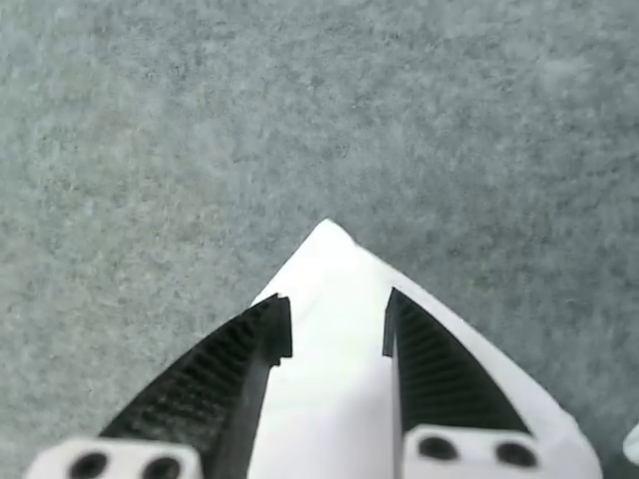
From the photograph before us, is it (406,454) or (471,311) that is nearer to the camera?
(406,454)

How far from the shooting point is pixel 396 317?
0.395ft

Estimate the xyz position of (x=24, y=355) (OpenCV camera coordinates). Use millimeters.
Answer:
(-131, 55, 205)

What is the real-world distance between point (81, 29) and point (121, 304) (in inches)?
4.94

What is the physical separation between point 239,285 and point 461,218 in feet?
0.295

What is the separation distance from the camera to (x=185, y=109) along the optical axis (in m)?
0.192

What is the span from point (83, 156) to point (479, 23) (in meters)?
0.172

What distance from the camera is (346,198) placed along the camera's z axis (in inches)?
6.85

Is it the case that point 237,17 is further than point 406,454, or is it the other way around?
point 237,17

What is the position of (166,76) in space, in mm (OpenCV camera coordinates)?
(-63, -67, 195)

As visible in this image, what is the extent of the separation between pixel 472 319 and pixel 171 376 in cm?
10.8

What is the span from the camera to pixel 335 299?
158 mm

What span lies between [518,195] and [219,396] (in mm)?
123

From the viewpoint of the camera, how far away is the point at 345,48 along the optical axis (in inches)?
6.97

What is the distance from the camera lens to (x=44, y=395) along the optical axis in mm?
201

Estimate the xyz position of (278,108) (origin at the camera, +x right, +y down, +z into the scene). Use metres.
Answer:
(-0.014, -0.051, 0.182)

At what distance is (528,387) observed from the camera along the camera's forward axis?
15.4cm

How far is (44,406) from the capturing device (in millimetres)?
201

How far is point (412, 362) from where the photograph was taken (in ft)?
0.331
